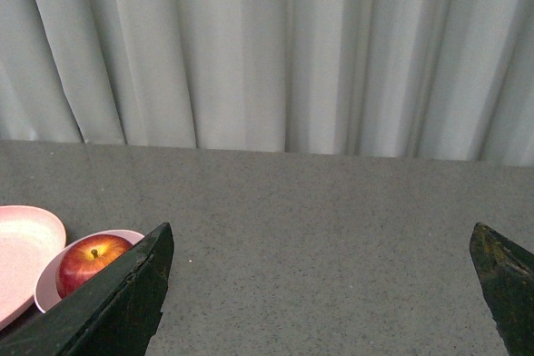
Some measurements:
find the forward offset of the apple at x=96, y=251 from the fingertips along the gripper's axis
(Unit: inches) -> 7.9 inches from the fingertips.
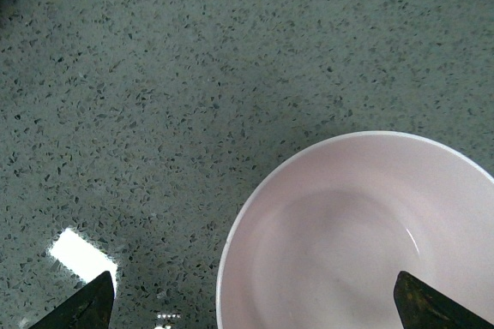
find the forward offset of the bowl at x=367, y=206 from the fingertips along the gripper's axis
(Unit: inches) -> 2.3 inches from the fingertips.
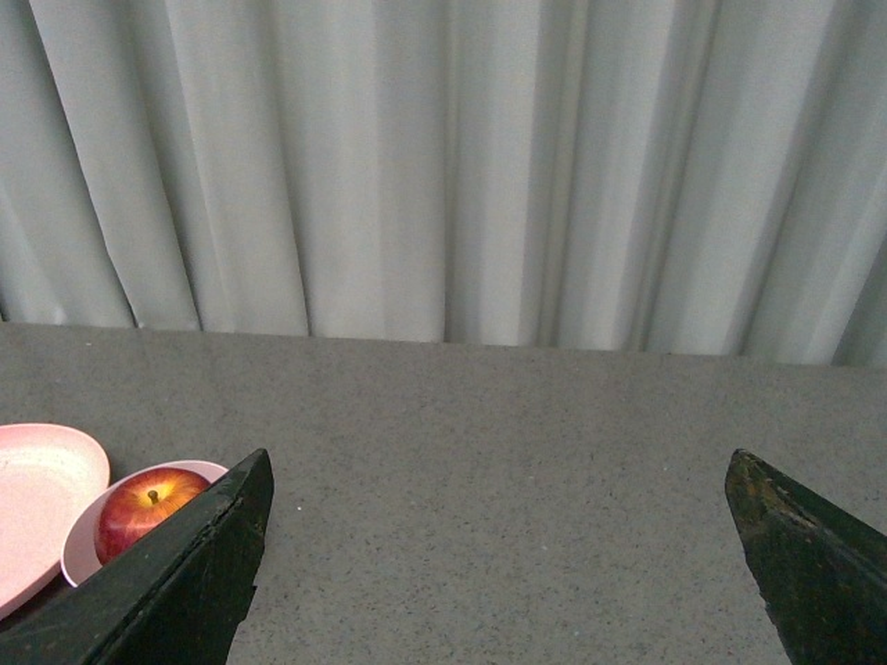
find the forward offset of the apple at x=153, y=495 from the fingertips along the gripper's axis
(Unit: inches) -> 7.7 inches from the fingertips.
